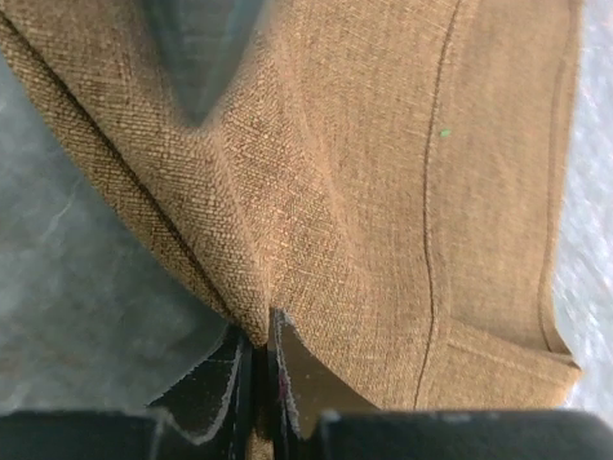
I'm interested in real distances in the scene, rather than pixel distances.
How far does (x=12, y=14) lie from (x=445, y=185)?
6.74 inches

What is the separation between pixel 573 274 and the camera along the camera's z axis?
1.076 ft

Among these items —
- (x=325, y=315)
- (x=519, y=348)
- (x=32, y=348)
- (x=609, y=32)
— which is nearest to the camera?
(x=32, y=348)

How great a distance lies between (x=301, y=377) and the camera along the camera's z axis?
0.092 m

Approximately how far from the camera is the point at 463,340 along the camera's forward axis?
0.218 m

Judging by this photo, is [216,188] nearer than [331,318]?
Yes

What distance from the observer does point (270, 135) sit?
0.499 ft

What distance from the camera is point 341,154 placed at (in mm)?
179

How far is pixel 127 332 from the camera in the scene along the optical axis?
0.417 ft

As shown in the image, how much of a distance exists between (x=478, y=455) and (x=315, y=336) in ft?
0.438

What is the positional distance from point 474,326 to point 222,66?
0.646 ft

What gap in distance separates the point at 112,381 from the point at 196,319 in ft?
0.093

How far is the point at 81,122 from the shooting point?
0.372 feet

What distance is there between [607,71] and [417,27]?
0.224 meters

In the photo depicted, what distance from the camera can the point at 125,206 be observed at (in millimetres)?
121

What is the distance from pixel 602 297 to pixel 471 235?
0.616 feet

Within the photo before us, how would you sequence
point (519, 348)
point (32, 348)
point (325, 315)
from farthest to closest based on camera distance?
point (519, 348) → point (325, 315) → point (32, 348)

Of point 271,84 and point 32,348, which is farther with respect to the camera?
point 271,84

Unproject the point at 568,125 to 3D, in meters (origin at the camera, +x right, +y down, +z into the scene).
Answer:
(0.151, -0.060, 0.305)

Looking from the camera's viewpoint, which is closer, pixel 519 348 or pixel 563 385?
pixel 519 348

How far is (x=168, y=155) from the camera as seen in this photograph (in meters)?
0.118

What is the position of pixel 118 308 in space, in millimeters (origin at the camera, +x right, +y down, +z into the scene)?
(-48, 20, 125)

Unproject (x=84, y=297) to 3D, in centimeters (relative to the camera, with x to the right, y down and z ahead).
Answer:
(-5.5, 1.7, 11.9)
